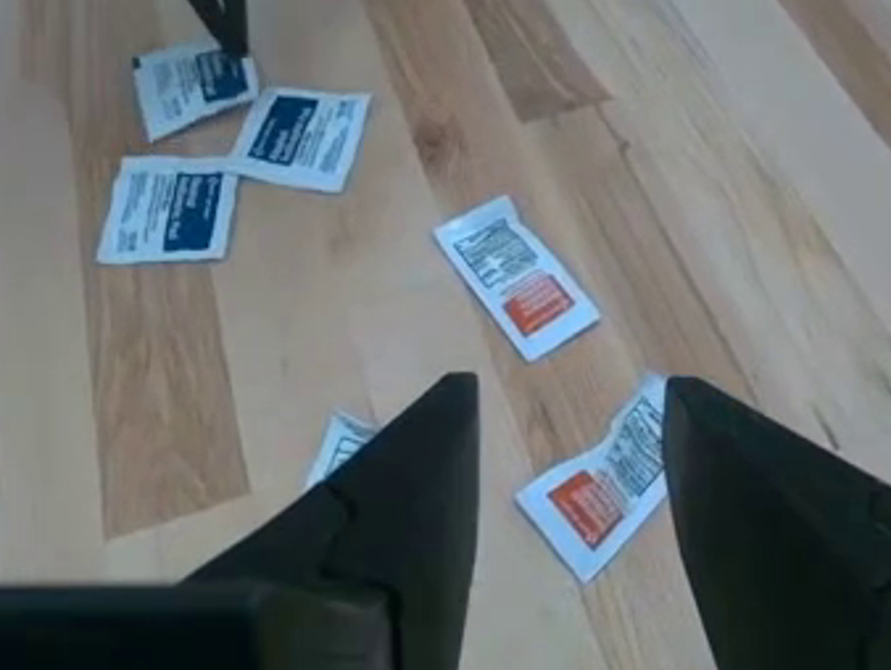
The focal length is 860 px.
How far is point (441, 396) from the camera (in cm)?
9.8
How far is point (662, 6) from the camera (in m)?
0.382
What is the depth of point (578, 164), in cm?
33.6
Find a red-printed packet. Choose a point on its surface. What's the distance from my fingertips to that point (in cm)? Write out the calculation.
Where the fingertips would meet: pixel (575, 406), depth ≈ 10.9 cm
Red-printed packet: pixel (533, 299), depth ≈ 30.2 cm
Forward = object depth - fingertip depth = 30.2 - 10.9 = 19.3 cm
Right of the fingertips ≈ 0.4 cm
Down from the fingertips ≈ -0.5 cm
Distance = √(forward² + right² + down²) = √(19.3² + 0.4² + (-0.5)²) = 19.3 cm
